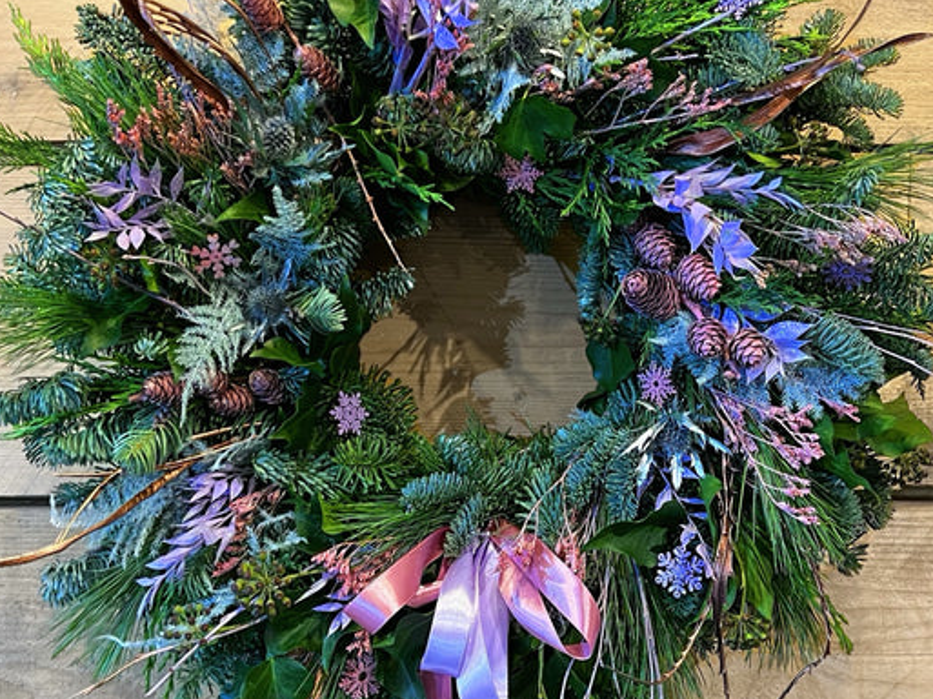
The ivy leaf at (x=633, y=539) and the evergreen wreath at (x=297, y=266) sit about 10.5 in from each other.
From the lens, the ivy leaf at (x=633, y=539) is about 31.3 in away.
